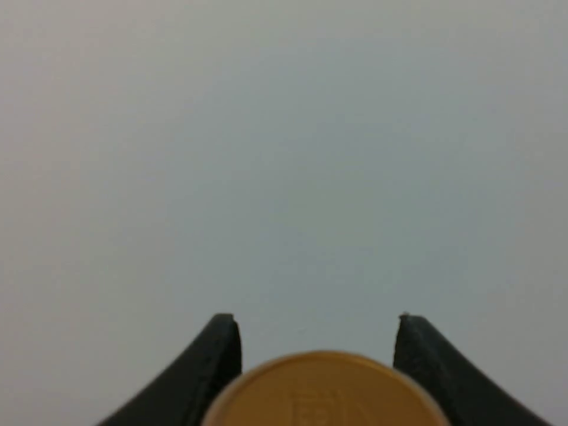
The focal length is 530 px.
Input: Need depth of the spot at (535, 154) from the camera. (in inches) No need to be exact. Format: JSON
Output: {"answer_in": 12}
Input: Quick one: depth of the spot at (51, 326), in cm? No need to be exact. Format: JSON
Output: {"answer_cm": 36}
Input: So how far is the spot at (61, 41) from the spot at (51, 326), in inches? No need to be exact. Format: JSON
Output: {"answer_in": 7}
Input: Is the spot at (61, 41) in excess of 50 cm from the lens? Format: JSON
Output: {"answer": false}
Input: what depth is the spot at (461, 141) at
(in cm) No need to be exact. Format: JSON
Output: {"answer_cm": 32}
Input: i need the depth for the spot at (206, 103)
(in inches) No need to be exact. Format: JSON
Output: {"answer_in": 13}
